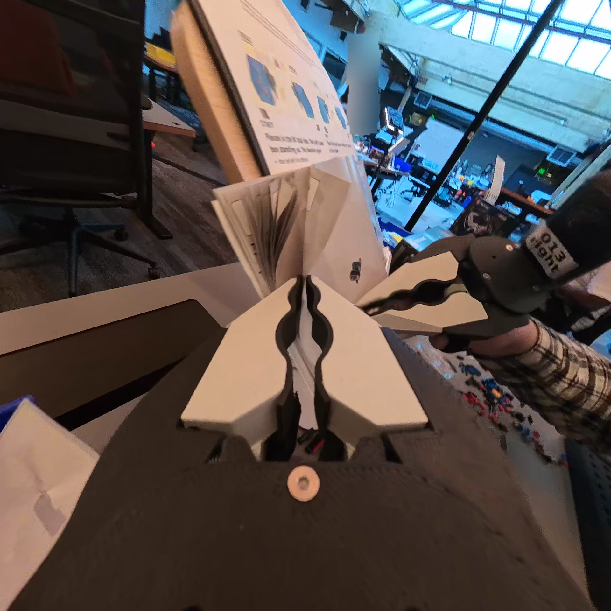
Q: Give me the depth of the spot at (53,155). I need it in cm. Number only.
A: 85.2
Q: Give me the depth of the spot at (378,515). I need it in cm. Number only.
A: 4.5
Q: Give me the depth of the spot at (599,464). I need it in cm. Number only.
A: 44.4
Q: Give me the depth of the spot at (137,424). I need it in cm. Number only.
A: 6.4
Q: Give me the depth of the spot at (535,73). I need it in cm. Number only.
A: 489.2
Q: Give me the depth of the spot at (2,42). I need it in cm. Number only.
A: 63.2
